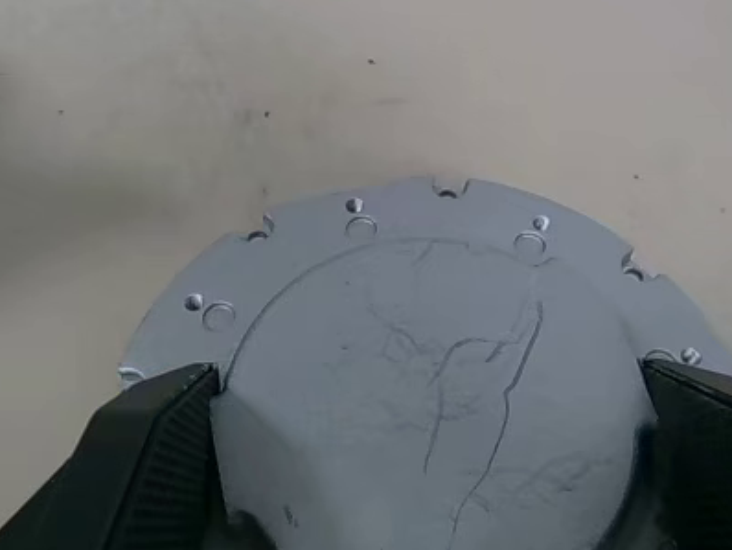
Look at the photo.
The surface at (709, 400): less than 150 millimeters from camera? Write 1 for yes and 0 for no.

1

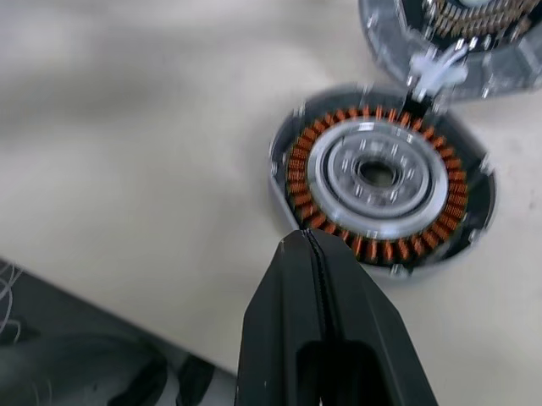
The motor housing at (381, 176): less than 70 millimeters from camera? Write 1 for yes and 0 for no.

0

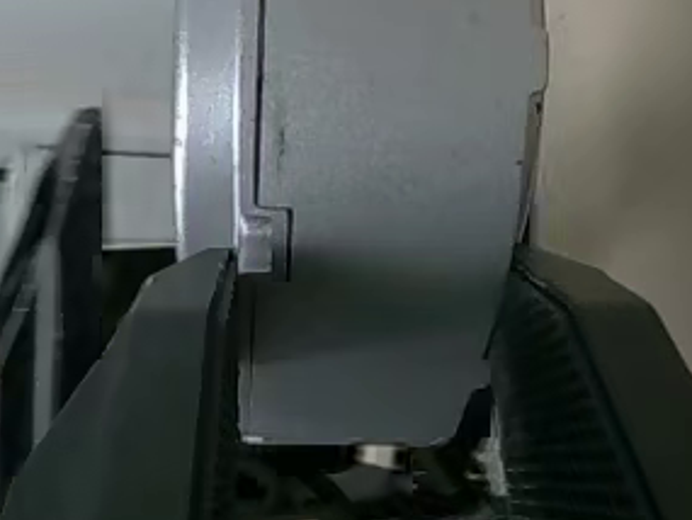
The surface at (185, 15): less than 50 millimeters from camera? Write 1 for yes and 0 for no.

0

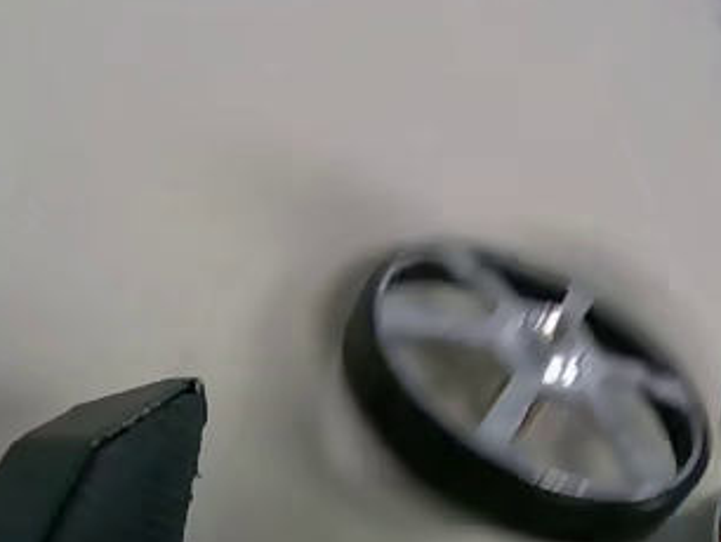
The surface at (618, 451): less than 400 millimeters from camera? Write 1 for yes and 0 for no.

1

